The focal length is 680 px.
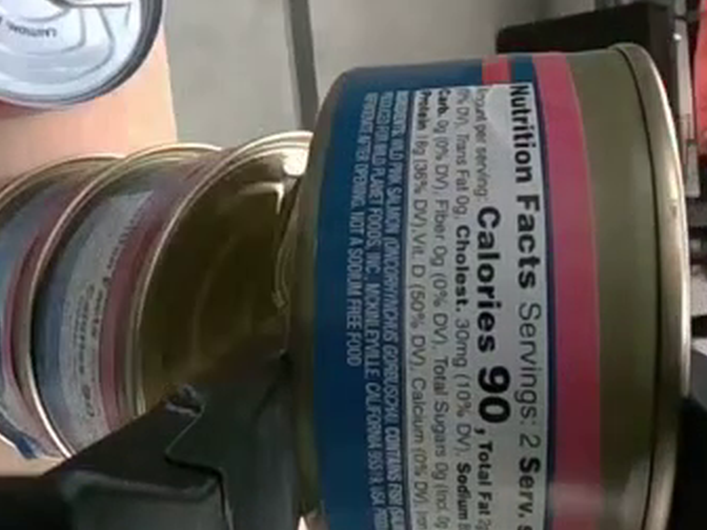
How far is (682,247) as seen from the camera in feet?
0.244

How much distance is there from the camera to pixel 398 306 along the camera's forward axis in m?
0.079

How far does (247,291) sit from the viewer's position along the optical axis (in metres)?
0.119

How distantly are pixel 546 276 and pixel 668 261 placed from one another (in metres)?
0.013

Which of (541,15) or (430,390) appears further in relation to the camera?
(541,15)

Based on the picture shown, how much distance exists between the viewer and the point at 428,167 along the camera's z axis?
8.2 centimetres

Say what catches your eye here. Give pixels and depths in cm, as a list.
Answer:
- can (493,318): 7.6 cm

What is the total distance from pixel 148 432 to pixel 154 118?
208 mm

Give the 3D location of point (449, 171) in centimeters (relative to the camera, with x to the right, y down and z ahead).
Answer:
(1.2, -1.1, 8.1)

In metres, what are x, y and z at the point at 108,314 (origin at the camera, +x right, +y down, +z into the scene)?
(-0.041, 0.008, 0.118)

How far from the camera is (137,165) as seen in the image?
0.151 meters

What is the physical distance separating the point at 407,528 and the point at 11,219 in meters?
0.121

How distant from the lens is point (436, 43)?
209.3 centimetres

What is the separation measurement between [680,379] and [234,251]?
0.242 feet

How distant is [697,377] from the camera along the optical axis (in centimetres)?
7.7

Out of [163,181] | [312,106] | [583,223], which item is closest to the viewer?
[583,223]

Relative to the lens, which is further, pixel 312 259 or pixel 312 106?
pixel 312 106

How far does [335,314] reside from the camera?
0.265ft
